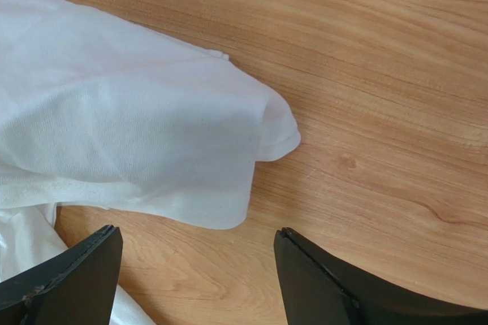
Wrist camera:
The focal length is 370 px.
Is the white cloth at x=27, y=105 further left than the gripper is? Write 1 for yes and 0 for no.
1

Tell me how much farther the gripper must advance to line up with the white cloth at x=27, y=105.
4.7cm.

